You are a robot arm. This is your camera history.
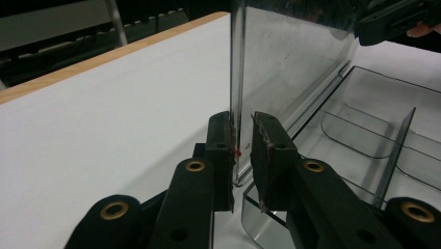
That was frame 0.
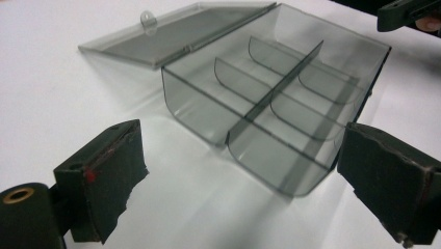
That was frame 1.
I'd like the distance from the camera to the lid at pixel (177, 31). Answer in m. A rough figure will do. 0.28 m
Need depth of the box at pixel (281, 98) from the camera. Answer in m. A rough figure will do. 0.21 m
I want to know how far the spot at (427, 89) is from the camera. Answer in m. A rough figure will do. 0.26 m
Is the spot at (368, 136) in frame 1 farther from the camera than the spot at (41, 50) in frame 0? No
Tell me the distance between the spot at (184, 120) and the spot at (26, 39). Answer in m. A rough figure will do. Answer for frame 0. 1.70 m
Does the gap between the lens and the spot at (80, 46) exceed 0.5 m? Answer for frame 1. No
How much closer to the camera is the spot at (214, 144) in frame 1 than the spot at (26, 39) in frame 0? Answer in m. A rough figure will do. 1.20 m
